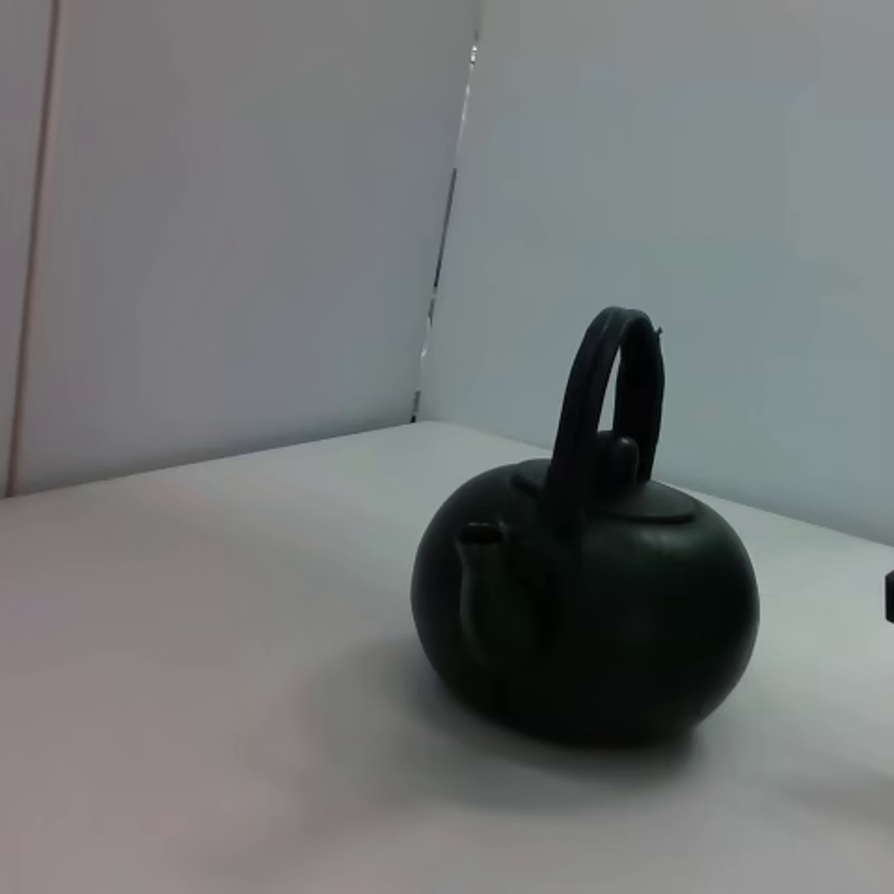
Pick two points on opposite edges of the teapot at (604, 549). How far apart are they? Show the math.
True size ≈ 11.9 cm
Opposite edges: (504, 468), (745, 665)
Size in the image = sqrt((745 - 504)^2 + (665 - 468)^2) = 311 px
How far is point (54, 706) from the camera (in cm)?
37.7
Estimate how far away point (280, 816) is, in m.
0.340
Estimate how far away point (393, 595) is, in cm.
53.1
